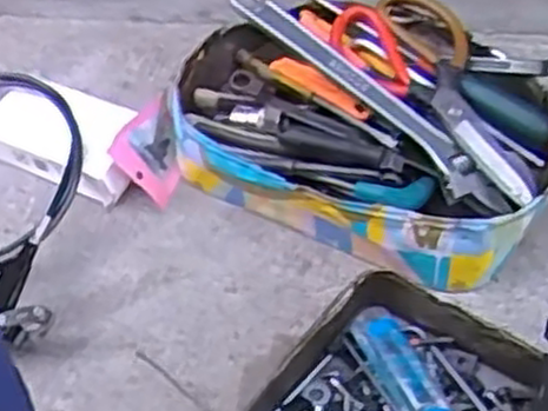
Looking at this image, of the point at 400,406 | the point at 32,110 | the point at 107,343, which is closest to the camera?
the point at 400,406

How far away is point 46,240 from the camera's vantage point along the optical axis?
0.729 metres

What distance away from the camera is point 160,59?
0.862 metres

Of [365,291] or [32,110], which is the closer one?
[365,291]

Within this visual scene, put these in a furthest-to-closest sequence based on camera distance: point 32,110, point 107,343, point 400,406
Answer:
point 32,110 → point 107,343 → point 400,406

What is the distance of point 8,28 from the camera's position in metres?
0.944

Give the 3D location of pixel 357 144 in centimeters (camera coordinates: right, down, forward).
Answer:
(6.6, -4.8, 71.2)

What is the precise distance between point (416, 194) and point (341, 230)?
0.068 m

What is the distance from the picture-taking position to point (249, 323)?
0.667 m

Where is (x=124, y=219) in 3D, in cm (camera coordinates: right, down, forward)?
(-12.3, 1.2, 74.3)

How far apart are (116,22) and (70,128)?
207 mm

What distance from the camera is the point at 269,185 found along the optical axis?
0.687 m

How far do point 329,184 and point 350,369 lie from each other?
6.11 inches

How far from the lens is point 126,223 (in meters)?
0.742

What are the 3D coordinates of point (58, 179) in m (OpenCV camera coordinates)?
(-0.180, -0.022, 0.757)

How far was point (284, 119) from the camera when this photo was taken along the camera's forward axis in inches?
28.88

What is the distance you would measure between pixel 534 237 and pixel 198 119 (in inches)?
11.09

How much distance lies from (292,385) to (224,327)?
0.263 feet

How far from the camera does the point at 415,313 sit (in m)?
0.629

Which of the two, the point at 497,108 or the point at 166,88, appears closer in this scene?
the point at 497,108

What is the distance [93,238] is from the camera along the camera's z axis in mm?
736

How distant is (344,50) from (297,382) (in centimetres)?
30.0

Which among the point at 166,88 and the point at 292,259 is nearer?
the point at 292,259
